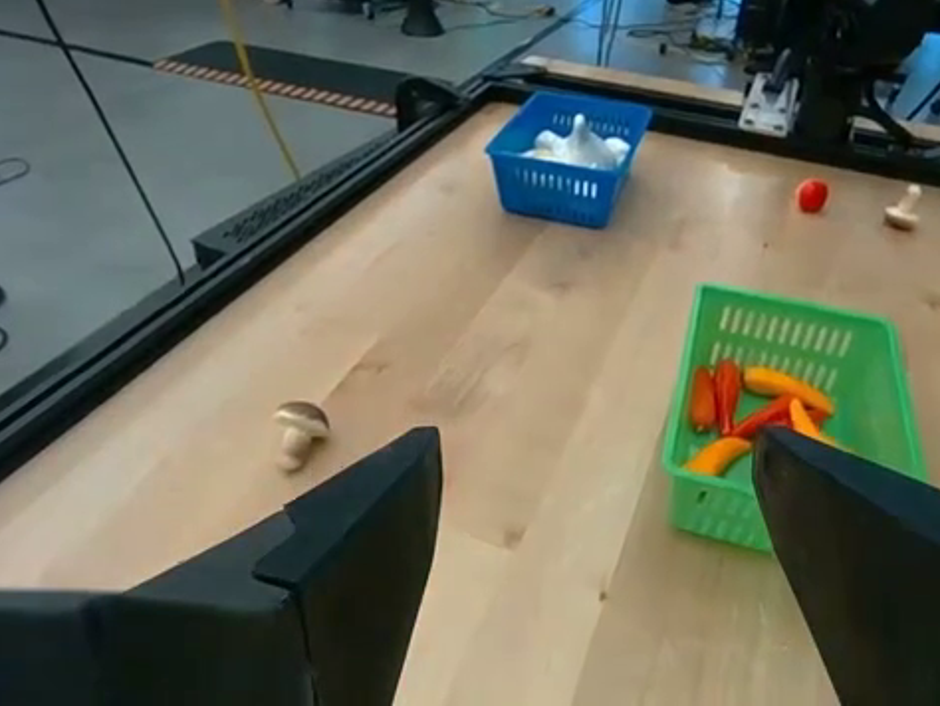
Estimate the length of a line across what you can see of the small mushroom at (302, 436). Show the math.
Physical span ≈ 3.2 cm
Edges: (299, 400), (305, 462)
Apparent span = sqrt((305 - 299)^2 + (462 - 400)^2) = 62 px
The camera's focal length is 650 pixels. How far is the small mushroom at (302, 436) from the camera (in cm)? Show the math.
Depth = focal length * physical span / apparent span = 650 * 3.2 / 62 = 33.5 cm
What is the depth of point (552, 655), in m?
0.27
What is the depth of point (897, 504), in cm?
7.4
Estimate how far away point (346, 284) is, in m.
0.46
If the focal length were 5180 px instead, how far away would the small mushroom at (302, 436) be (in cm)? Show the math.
Depth = focal length * physical span / apparent span = 5180 * 3.2 / 62 = 267.4 cm
